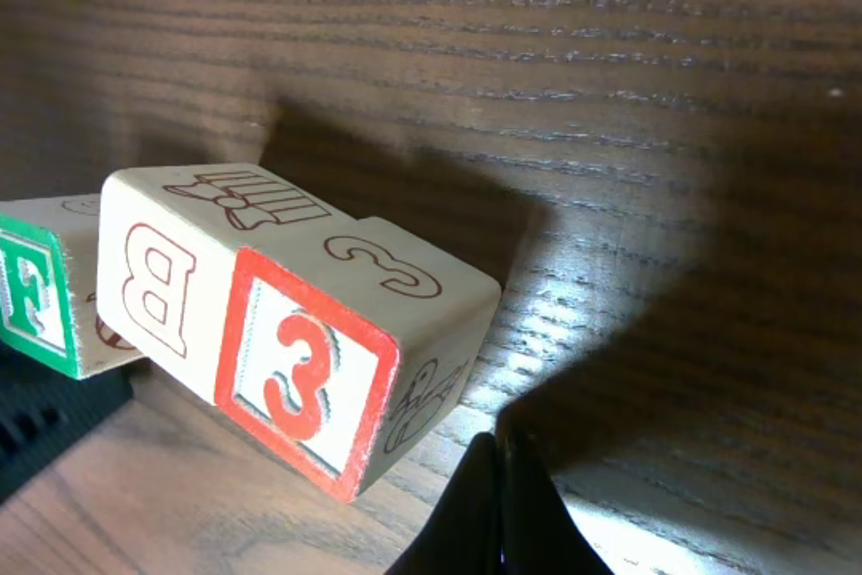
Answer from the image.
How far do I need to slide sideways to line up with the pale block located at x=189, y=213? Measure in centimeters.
I'd say 4.6 cm to the left.
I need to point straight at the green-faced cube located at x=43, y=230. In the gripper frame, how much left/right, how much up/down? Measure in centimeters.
Go 7.9 cm to the left and 4.2 cm up.
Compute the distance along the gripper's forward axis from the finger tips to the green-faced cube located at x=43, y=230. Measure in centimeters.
I'd say 1.4 cm.
